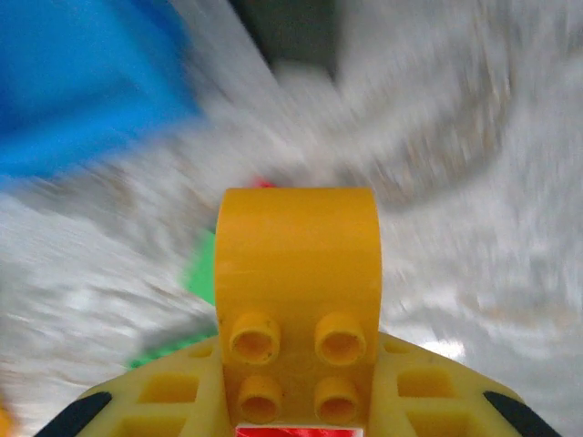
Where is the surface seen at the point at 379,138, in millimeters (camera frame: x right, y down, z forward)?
(54, -50, 220)

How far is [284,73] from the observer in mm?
225

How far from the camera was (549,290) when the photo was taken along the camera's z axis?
21.3 cm

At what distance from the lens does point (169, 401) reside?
67 millimetres

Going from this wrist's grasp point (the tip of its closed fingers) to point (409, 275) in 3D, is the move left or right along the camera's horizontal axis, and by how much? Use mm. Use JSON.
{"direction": "right", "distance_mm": 73}

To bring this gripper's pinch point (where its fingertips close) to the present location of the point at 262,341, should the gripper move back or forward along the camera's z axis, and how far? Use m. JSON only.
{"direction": "back", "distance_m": 0.025}

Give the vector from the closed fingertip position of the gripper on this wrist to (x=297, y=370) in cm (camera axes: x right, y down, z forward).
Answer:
(0.0, -0.5, -2.2)

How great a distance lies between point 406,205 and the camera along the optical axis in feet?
0.725

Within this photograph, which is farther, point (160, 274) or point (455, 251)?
point (160, 274)

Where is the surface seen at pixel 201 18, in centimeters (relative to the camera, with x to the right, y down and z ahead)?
(-5.9, -13.0, 22.9)

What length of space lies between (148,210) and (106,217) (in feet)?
0.106

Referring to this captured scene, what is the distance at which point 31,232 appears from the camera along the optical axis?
258 mm

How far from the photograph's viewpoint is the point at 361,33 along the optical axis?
0.711 feet

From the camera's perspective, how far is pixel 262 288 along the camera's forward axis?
6.6 centimetres

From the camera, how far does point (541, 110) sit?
206mm

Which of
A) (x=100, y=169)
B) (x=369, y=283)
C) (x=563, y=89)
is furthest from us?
(x=100, y=169)

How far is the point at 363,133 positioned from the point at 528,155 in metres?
0.098

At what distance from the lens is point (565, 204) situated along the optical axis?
208mm

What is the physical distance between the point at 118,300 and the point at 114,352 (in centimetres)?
3.9

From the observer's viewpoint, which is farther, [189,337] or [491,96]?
[189,337]

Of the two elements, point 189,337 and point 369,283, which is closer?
point 369,283

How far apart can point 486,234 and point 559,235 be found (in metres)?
0.041

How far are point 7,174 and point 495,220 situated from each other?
0.936 ft

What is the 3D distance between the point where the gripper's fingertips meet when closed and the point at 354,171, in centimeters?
15.1

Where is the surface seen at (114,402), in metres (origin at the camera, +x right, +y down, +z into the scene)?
(-0.031, 0.031, 0.060)

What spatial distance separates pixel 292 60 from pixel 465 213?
14.3cm

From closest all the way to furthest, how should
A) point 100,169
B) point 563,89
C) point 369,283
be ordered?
point 369,283 → point 563,89 → point 100,169
